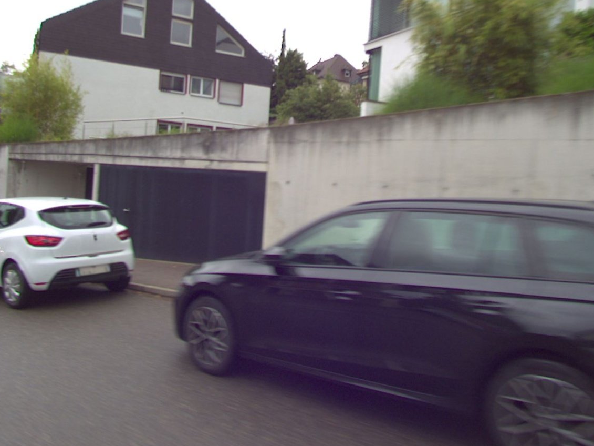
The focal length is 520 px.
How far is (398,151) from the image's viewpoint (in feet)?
26.4

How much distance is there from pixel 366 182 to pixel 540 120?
2.71 m

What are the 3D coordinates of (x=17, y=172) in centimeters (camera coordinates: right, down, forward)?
(-865, -151, 1606)

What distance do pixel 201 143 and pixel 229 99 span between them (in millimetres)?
18779

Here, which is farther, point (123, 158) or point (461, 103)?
point (123, 158)

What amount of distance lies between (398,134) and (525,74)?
101 inches

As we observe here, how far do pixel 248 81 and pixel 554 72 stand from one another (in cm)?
2187

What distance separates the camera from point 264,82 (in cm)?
2965

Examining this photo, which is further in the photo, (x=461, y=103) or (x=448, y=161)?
(x=461, y=103)

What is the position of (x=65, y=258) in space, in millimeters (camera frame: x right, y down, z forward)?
(-3075, 450, 6969)

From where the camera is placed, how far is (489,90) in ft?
30.0

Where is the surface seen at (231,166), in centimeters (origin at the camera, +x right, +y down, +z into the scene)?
(-131, -109, 1034)

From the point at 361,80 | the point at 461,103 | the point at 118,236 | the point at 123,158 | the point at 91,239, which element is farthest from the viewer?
the point at 361,80

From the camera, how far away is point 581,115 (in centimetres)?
646

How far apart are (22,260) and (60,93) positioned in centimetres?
1397

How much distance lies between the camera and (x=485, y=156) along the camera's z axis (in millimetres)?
7226

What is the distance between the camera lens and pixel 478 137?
7.26 metres

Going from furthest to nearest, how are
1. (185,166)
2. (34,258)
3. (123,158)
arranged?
1. (123,158)
2. (185,166)
3. (34,258)

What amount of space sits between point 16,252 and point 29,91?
1391cm

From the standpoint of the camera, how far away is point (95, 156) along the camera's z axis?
1321 cm

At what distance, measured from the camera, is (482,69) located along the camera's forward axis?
9.13 metres

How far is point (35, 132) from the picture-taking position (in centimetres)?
1801

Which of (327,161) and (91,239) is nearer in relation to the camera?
(91,239)
